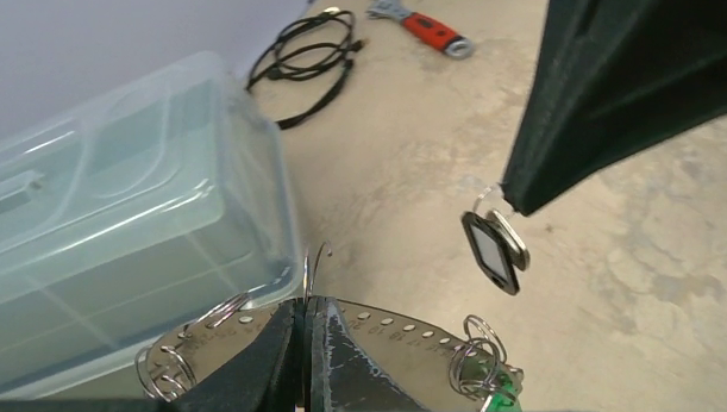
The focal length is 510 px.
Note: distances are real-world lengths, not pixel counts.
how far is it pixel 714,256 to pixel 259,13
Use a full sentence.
distance from pixel 714,256 to pixel 259,13 is roughly 71.8 centimetres
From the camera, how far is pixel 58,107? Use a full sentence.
Relative to the camera, pixel 58,107 sits at a depth of 61.1 centimetres.
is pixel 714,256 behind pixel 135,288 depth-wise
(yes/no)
yes
